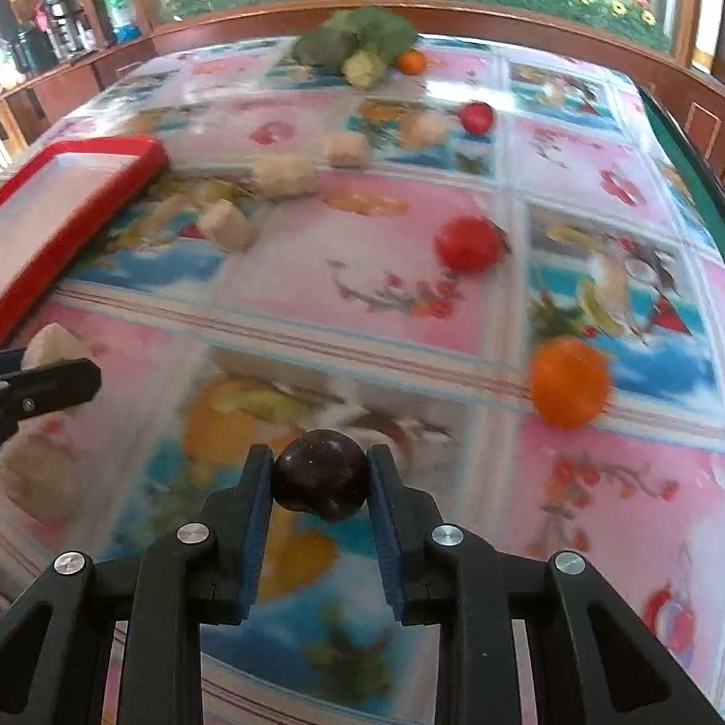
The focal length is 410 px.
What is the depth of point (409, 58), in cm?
35.0
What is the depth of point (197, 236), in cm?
24.2
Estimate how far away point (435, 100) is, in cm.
32.5
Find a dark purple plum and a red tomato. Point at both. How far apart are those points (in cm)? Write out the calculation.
Dark purple plum: pixel (321, 481), depth: about 10.6 cm
Red tomato: pixel (470, 243), depth: about 18.1 cm
Difference in the image plane: about 11.1 cm
Depth difference = 18.1 - 10.6 = 7.5 cm
Distance = sqrt(difference in the image plane^2 + depth difference^2) = sqrt(11.1^2 + 7.5^2) = 13.4 cm
